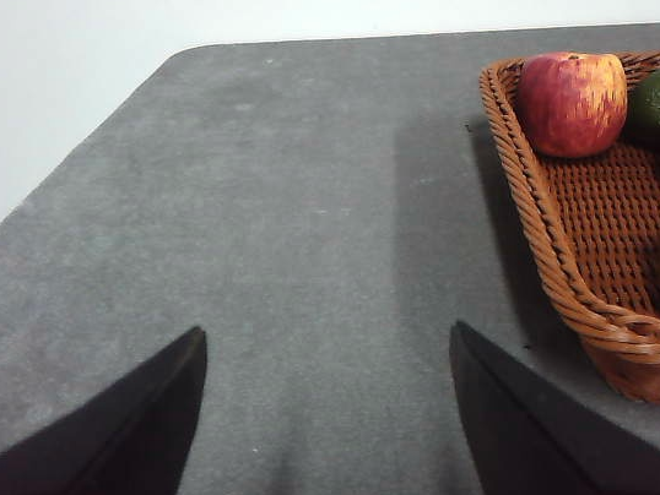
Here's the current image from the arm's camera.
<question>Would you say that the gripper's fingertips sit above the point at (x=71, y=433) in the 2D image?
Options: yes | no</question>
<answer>yes</answer>
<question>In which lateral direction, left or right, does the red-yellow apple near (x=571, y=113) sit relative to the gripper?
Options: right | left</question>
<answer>right</answer>
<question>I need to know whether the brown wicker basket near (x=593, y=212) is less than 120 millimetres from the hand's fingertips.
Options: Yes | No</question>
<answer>No</answer>
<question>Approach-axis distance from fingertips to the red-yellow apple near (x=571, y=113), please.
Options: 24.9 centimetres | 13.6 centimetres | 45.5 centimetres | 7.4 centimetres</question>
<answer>24.9 centimetres</answer>
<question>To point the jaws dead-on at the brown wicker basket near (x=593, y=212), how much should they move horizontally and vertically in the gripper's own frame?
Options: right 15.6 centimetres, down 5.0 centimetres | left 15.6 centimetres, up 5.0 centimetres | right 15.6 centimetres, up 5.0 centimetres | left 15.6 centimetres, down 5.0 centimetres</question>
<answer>right 15.6 centimetres, down 5.0 centimetres</answer>
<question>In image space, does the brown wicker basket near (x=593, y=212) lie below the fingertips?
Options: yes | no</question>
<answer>no</answer>
